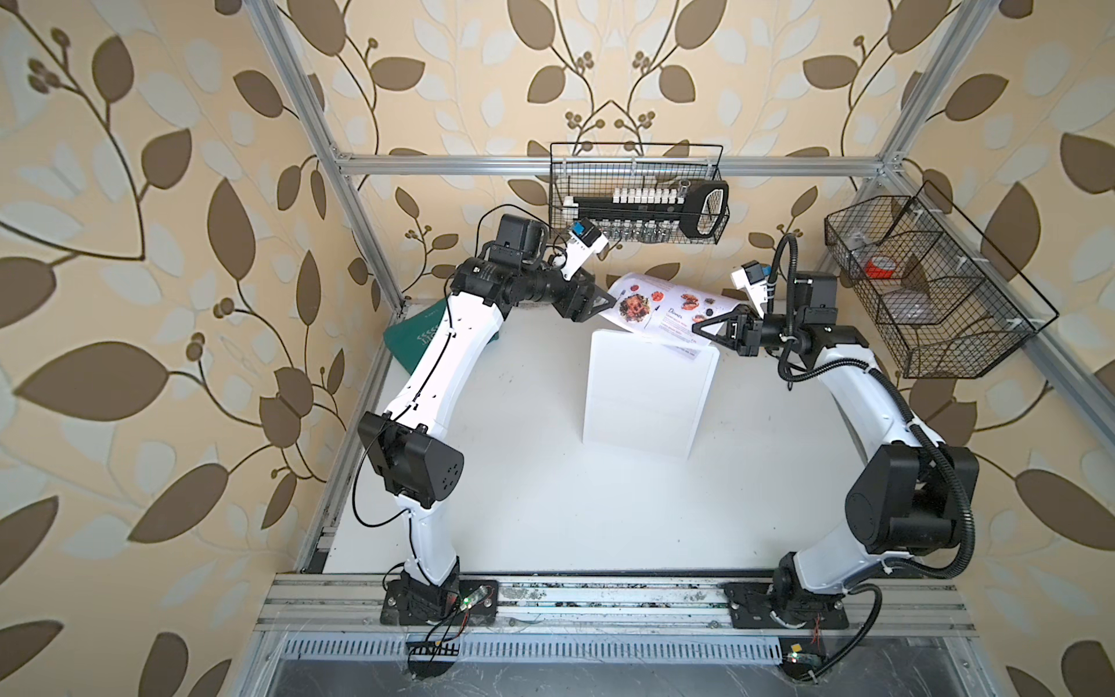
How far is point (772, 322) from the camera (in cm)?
69.8
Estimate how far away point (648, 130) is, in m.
0.894
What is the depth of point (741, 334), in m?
0.709
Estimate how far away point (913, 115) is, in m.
0.835
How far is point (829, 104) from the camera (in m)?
0.853
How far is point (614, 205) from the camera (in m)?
0.838
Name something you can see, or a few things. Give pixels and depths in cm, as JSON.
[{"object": "aluminium frame bars", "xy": [889, 165], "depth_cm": 90.5}, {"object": "white narrow menu rack", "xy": [627, 378], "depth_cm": 78.1}, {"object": "red item in basket", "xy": [877, 266], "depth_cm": 82.0}]
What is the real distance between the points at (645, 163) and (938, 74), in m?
0.540
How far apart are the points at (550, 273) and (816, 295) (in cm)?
41.0
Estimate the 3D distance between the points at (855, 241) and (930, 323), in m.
0.220
